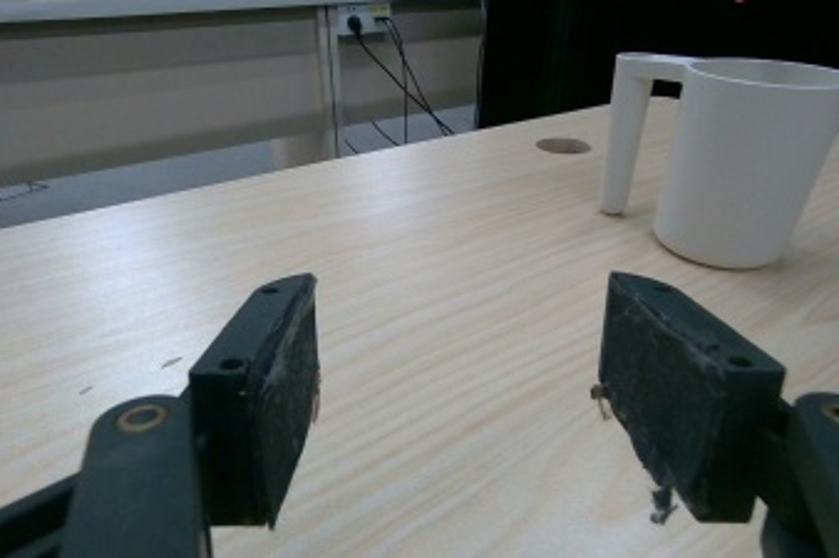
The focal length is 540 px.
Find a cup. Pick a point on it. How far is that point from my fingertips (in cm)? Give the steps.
Where the fingertips would meet: at (465, 308), depth ≈ 11.4 cm
Cup: at (748, 162), depth ≈ 25.8 cm
Ahead = object depth − fingertip depth = 25.8 − 11.4 = 14.4 cm
Right of the fingertips ≈ 14.9 cm
Down from the fingertips ≈ -6.1 cm
Distance = √(ahead² + right² + down²) = √(14.4² + 14.9² + (-6.1)²) = 21.6 cm
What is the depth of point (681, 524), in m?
0.163
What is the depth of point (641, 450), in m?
0.089
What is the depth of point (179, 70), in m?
1.325
